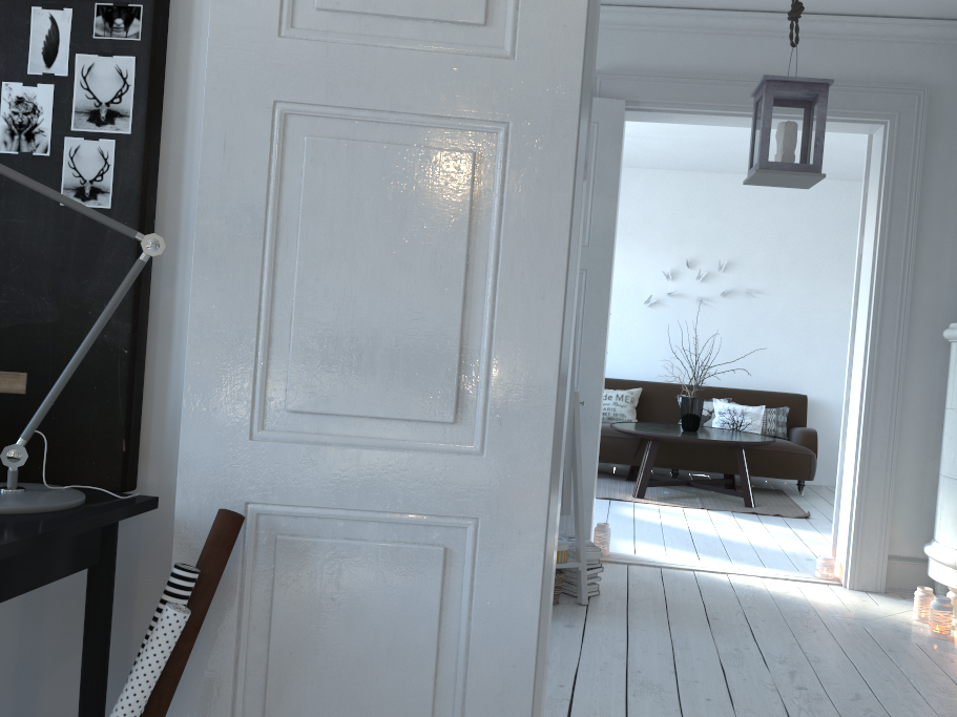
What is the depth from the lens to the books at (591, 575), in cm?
417.2
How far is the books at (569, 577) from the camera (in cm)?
416.7
